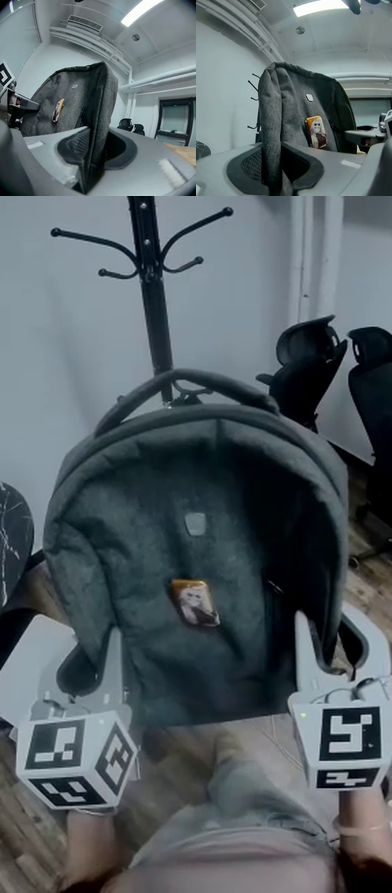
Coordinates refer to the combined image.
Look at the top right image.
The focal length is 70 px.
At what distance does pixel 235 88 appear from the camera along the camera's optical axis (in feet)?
3.448

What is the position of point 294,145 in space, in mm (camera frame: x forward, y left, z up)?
(85, -3, -62)

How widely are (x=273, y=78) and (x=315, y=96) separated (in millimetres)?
131

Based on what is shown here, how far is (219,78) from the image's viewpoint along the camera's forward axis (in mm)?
762

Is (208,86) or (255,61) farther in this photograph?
(255,61)

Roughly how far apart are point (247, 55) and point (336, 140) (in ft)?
6.477

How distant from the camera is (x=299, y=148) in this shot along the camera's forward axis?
7.5 centimetres

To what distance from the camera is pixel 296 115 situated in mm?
133

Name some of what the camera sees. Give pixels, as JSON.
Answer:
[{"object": "long strip light", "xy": [318, 6]}]

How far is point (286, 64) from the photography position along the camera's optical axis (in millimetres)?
184

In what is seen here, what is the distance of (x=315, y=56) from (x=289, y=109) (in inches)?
100.15

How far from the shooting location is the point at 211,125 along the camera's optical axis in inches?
21.81

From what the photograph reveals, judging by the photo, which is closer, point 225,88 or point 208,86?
point 208,86

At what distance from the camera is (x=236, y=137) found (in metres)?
0.903

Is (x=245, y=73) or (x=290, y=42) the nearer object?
(x=245, y=73)

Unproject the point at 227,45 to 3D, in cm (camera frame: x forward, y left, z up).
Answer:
(85.0, 115.3, 106.2)

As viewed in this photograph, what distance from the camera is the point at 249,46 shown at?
54.48 inches

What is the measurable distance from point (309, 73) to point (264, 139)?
0.702 feet
